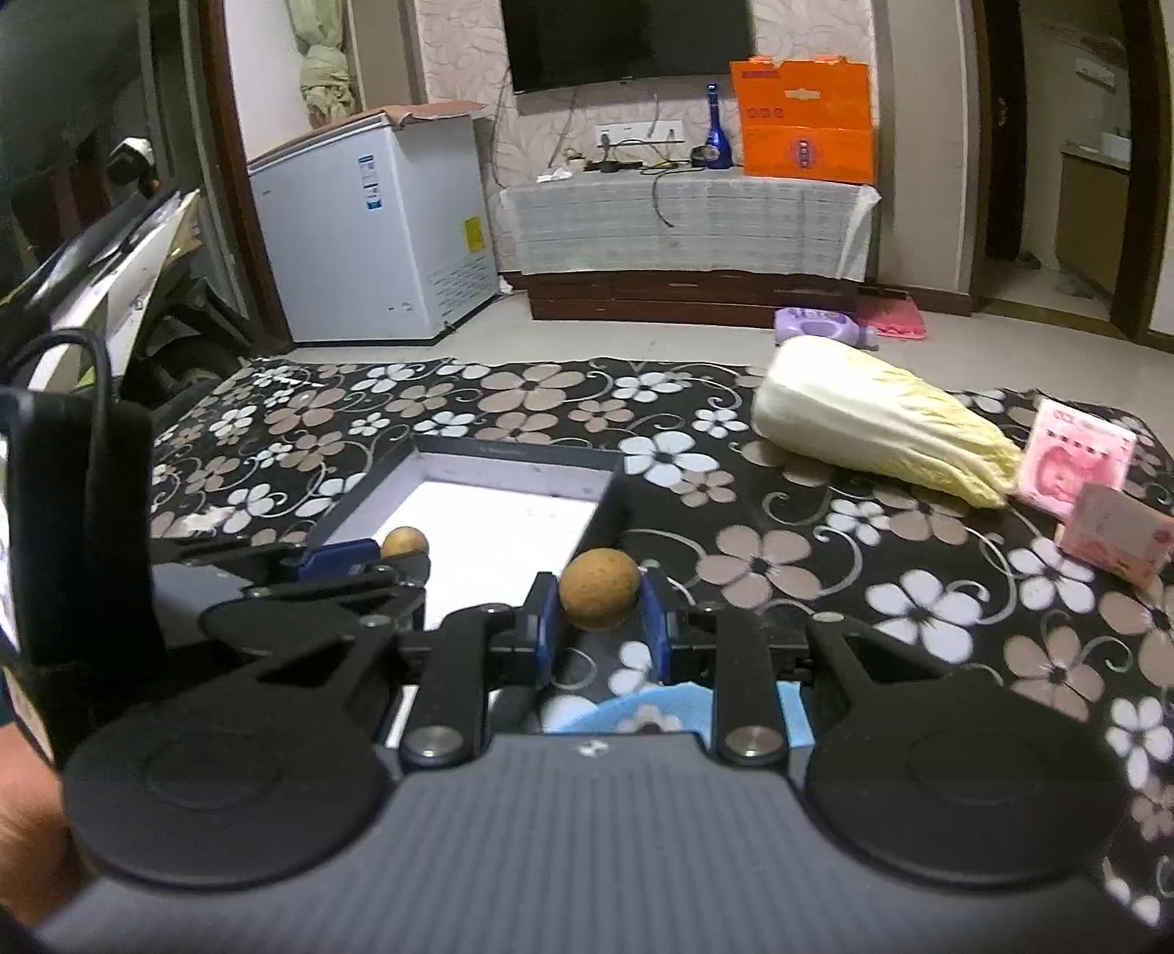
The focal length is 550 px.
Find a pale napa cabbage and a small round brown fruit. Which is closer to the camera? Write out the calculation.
Pale napa cabbage: pixel (829, 402), depth ≈ 33.8 cm
Small round brown fruit: pixel (601, 581), depth ≈ 13.1 cm
Comparison: 13.1 < 33.8
Answer: small round brown fruit
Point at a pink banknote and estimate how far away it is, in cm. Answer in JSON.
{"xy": [1062, 445], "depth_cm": 28.8}
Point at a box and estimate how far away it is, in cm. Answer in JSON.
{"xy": [805, 114], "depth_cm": 127.8}
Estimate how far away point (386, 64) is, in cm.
184.6
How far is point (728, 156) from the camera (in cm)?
166.5
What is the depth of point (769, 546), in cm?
32.2
